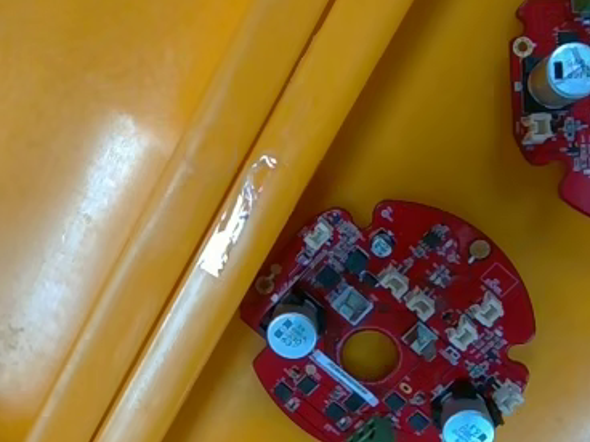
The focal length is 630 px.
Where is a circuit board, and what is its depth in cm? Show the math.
Location: (446, 300)
Endpoints: (283, 411), (501, 250)
Apparent size = √((501 − 283)² + (411 − 250)²) = 271 px
Actual size ≈ 9.1 cm
Depth = focal length × actual size ÷ apparent size = 630 × 9.1 ÷ 271 = 21.2 cm
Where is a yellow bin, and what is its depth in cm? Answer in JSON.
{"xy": [106, 55], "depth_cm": 20.6}
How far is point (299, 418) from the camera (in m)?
0.222
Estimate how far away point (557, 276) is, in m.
0.211
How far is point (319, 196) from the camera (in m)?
0.212
